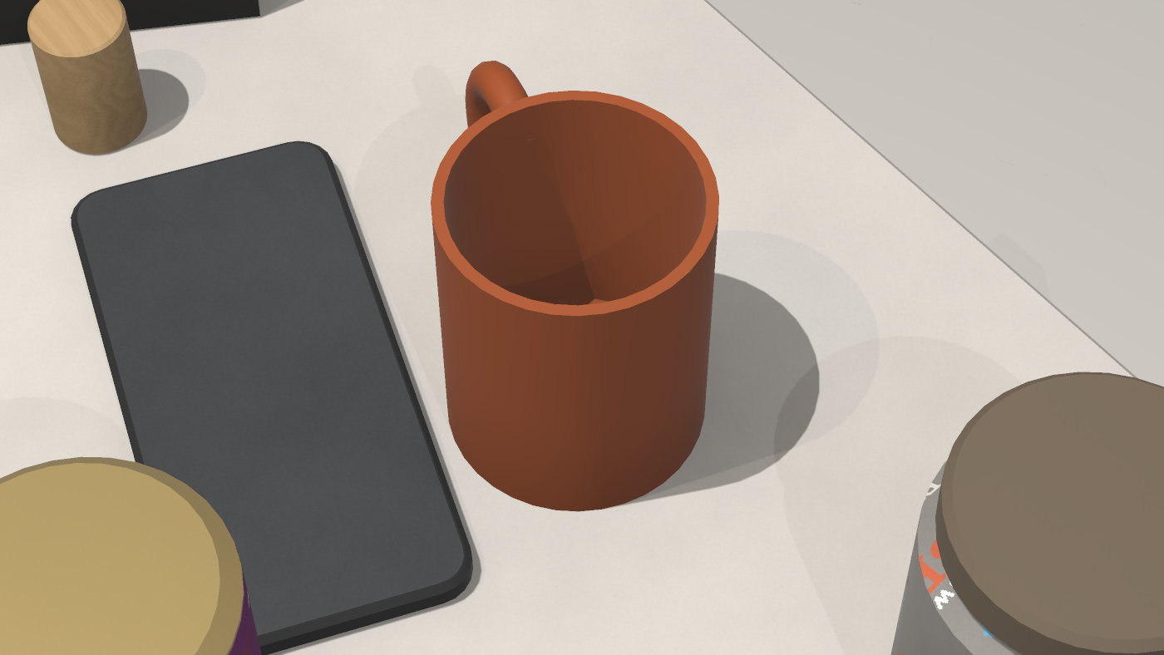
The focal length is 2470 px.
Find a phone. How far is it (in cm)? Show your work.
Pixel: (274, 386)
Edge pixels: (131, 446), (399, 350)
Apparent size = √((399 − 131)² + (446 − 350)²) = 285 px
True size ≈ 7.3 cm
Distance from the camera = focal length × true size ÷ apparent size = 2470 × 7.3 ÷ 285 = 63.3 cm
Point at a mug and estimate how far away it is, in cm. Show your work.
Pixel: (573, 240)
Edge pixels: (553, 509), (582, 91)
Apparent size = √((582 − 553)² + (509 − 91)²) = 419 px
True size ≈ 10.6 cm
Distance from the camera = focal length × true size ÷ apparent size = 2470 × 10.6 ÷ 419 = 62.5 cm
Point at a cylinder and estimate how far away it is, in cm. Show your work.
Pixel: (88, 73)
Edge pixels: (41, 83), (136, 62)
Apparent size = √((136 − 41)² + (83 − 62)²) = 97 px
True size ≈ 2.6 cm
Distance from the camera = focal length × true size ÷ apparent size = 2470 × 2.6 ÷ 97 = 66.2 cm
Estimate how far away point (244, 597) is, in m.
0.477
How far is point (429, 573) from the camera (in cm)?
60.4
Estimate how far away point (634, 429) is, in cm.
59.9
